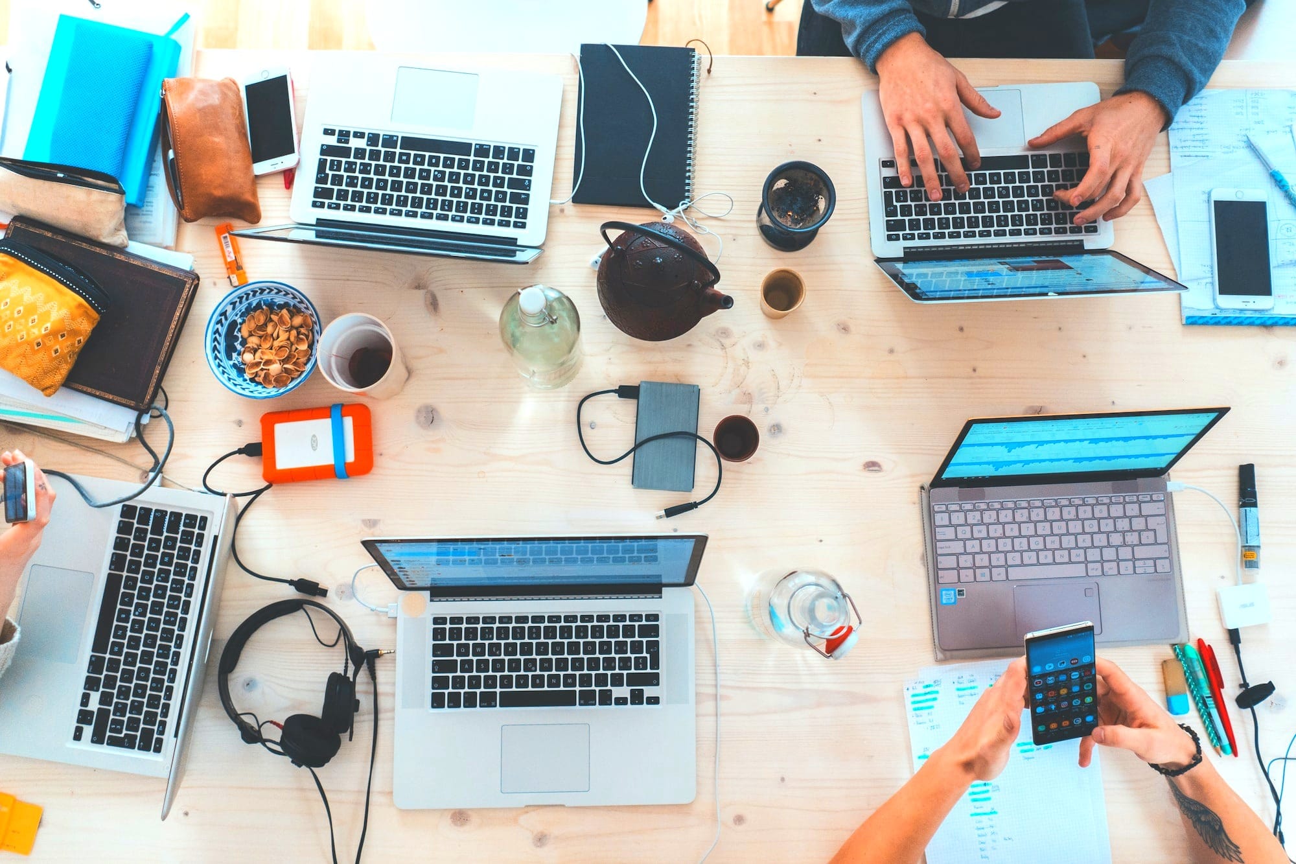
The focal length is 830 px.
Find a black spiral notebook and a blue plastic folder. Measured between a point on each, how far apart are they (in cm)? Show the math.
Black spiral notebook: at (635, 125), depth ≈ 109.8 cm
Blue plastic folder: at (102, 100), depth ≈ 102.8 cm
Gap in the image plane ≈ 65.6 cm
Depth gap = 109.8 - 102.8 = 7.0 cm
Total distance = sqrt(gap in the image plane^2 + depth gap^2) = sqrt(65.6^2 + 7.0^2) = 66.0 cm
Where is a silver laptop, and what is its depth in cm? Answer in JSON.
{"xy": [543, 669], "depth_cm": 99.2}
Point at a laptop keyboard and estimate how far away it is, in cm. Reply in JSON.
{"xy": [140, 629], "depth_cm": 96.8}
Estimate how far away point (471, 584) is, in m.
0.994
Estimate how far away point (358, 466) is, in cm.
103.5
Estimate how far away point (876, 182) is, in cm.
108.4
